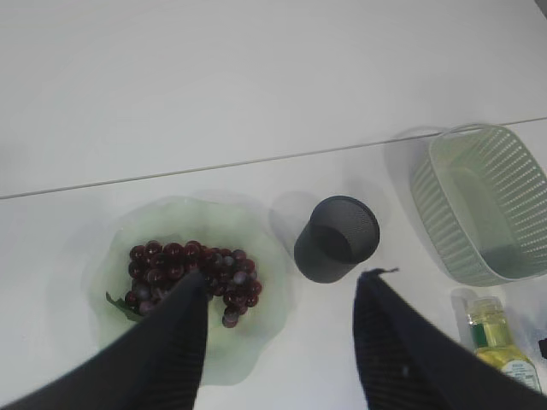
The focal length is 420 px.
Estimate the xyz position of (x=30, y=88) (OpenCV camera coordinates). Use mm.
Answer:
(-353, -149, 615)

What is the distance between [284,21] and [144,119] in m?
0.313

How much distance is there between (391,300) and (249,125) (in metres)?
0.564

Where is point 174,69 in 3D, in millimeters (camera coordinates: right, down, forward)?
(-157, -193, 669)

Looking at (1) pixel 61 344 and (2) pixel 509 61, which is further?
(2) pixel 509 61

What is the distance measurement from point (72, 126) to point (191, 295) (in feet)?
1.886

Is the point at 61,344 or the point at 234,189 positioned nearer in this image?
the point at 61,344

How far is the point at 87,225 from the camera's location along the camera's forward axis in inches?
21.29

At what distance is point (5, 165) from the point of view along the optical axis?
559 millimetres

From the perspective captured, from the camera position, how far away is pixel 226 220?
0.531 meters

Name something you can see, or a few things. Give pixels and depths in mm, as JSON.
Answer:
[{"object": "plate", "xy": [257, 222], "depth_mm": 577}]

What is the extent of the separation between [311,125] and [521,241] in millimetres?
348

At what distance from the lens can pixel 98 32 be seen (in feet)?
2.224

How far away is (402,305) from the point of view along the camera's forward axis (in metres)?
0.098

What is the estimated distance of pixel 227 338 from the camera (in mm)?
504

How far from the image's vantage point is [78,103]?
0.616 metres

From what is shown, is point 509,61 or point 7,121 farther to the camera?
point 509,61

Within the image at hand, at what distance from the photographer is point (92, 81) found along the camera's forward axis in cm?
63.6
